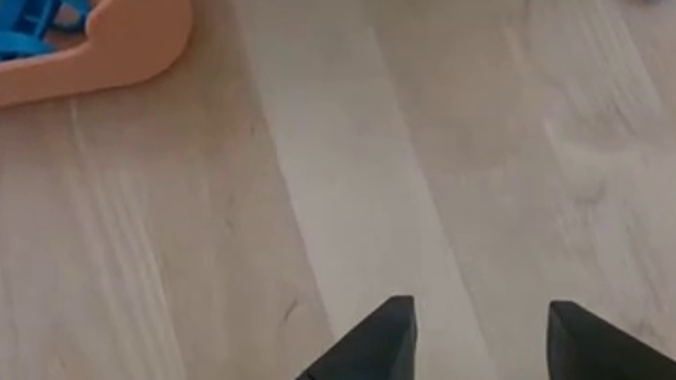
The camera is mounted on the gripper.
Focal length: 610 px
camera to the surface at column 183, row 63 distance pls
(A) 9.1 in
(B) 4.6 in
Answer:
A
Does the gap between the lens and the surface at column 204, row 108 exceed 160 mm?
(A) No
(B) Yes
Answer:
B
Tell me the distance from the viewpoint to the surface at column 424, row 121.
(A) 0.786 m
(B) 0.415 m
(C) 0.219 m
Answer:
C
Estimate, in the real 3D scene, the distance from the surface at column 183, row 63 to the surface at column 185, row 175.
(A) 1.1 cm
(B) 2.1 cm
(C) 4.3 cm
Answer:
C
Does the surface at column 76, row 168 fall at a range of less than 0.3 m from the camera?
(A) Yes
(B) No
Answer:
A
